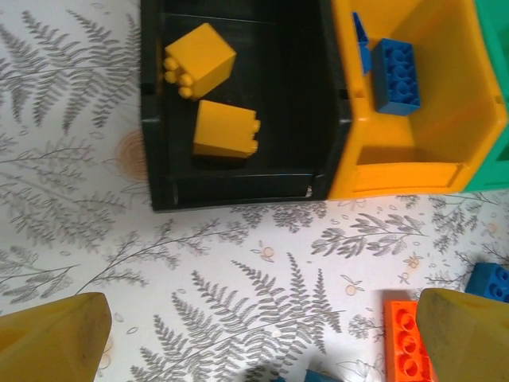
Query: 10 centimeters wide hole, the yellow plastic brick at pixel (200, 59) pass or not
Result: Yes
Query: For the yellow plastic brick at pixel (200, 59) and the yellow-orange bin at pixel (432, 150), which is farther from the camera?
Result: The yellow-orange bin
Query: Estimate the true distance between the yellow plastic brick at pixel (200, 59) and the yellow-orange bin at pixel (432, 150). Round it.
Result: 21 centimeters
